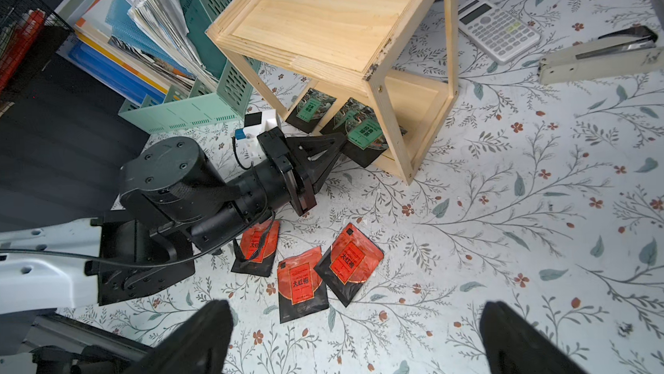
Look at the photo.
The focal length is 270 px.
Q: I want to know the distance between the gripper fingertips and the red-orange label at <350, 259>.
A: 12.7 in
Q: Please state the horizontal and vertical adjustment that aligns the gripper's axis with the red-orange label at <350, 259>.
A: left 0.6 in and down 8.5 in
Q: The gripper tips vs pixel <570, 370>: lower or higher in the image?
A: higher
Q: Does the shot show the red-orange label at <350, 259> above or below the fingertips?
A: above
